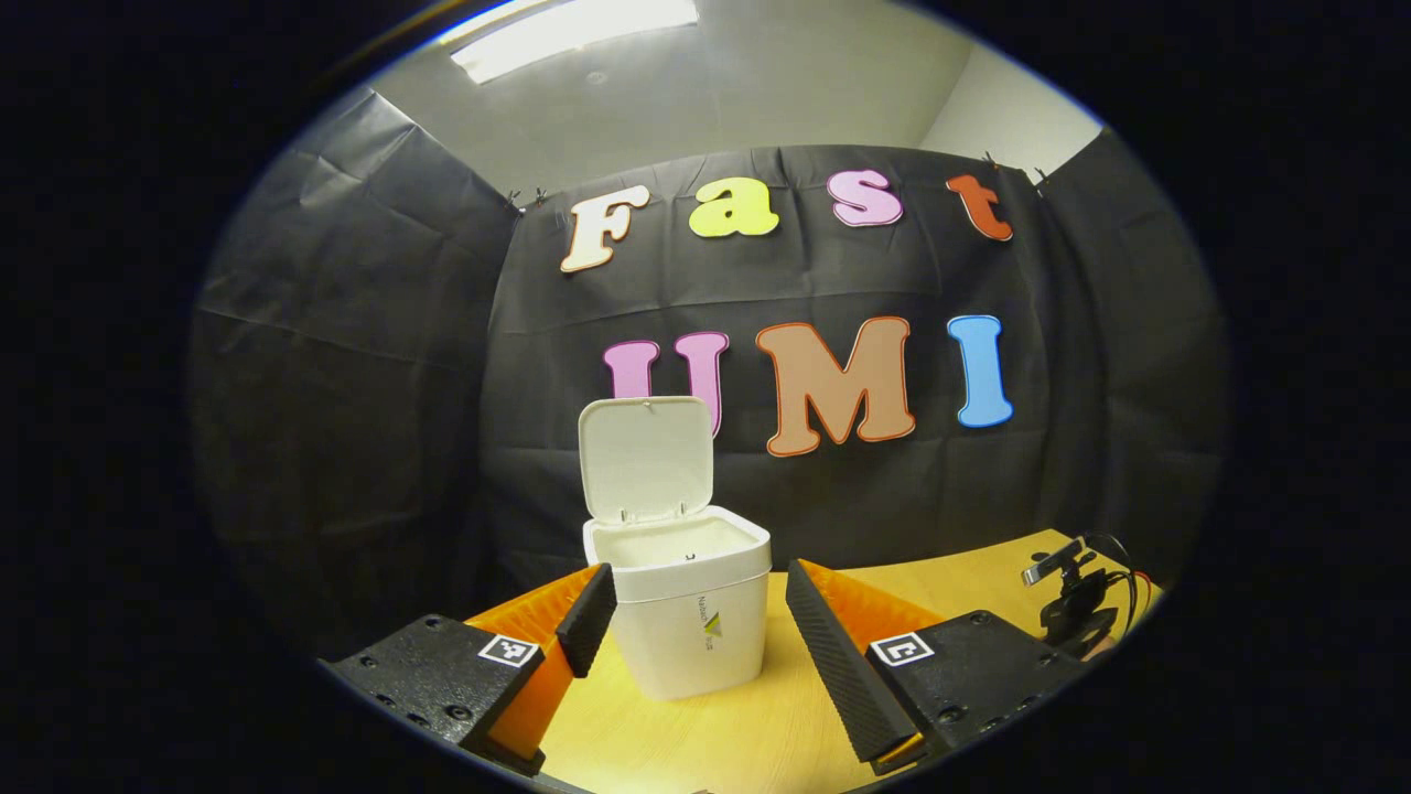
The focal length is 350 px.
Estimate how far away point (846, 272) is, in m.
0.675
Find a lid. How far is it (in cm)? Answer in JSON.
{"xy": [644, 433], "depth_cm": 46.9}
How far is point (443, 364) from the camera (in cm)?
71.5
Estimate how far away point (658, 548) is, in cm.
47.3
